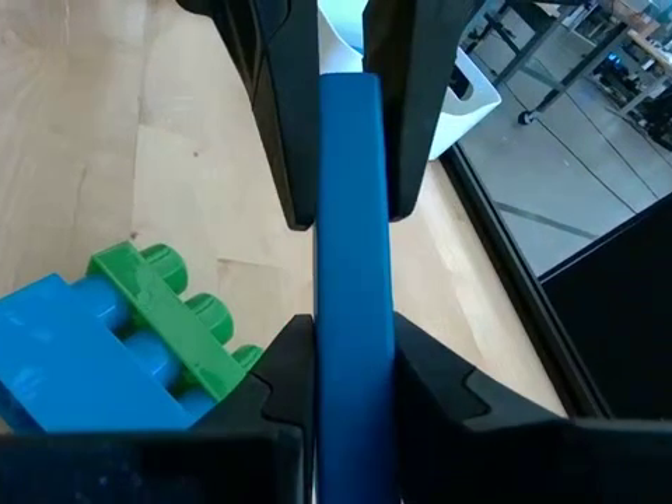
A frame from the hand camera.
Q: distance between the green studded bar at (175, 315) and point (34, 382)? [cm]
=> Best guess: 5.6 cm.
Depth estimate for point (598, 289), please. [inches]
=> Somewhere near 52.6 in.
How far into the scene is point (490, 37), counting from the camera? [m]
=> It's 4.073 m away.
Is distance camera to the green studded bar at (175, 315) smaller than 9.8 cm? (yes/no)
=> no
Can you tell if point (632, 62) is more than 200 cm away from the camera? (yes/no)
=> yes
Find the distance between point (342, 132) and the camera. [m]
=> Estimated at 0.095 m.
